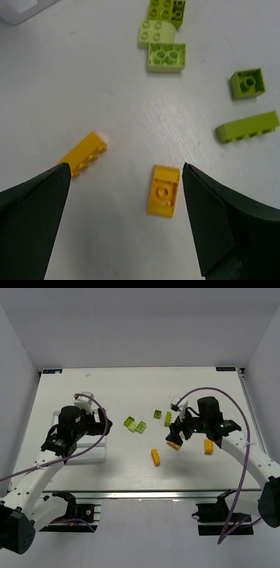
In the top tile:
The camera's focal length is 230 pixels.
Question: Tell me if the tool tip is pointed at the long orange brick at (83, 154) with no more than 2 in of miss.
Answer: Nope.

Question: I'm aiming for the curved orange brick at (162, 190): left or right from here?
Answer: Right.

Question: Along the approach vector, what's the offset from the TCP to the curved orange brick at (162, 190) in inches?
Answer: 2 in.

